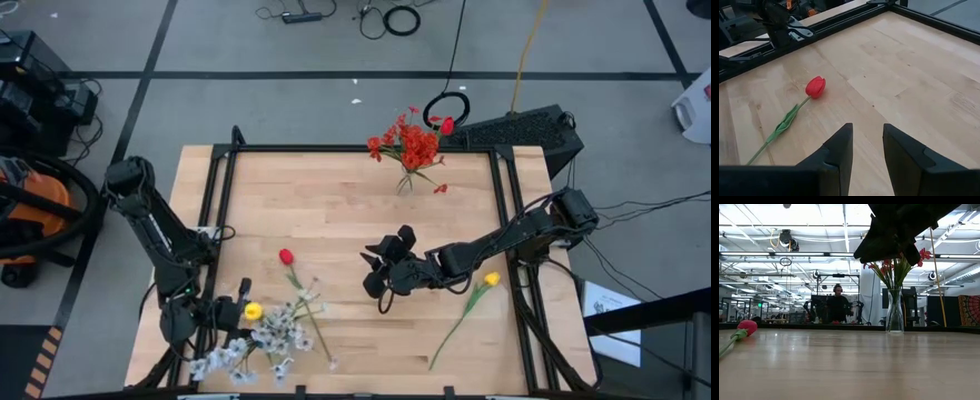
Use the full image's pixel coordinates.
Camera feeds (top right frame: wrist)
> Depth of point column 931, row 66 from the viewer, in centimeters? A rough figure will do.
37 centimeters
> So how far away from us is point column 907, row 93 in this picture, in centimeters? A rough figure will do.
33 centimeters
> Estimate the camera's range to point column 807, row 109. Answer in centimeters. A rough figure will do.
34 centimeters
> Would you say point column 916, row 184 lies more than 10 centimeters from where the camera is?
no
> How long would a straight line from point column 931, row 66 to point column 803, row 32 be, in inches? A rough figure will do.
14 inches
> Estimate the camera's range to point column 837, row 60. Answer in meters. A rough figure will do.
0.44 meters
